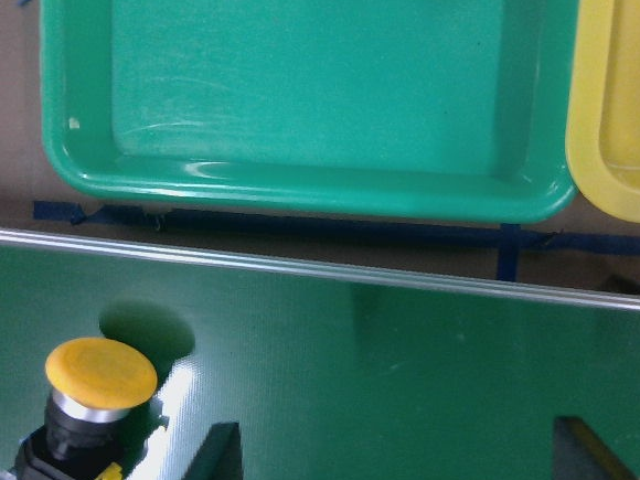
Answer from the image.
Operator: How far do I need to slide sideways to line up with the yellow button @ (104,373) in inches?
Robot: Left: 4.2 inches.
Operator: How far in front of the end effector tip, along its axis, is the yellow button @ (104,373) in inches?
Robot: 1.3 inches.
